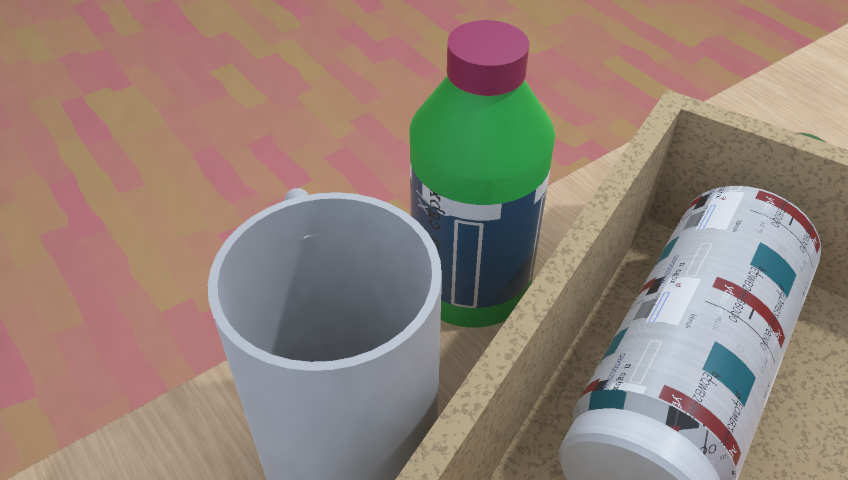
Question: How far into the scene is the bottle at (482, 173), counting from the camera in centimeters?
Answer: 29.2

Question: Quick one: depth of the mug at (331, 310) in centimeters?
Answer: 31.2

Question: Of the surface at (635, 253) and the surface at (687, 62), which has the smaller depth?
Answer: surface at (635, 253)

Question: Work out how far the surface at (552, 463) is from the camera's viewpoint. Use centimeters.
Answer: 31.2

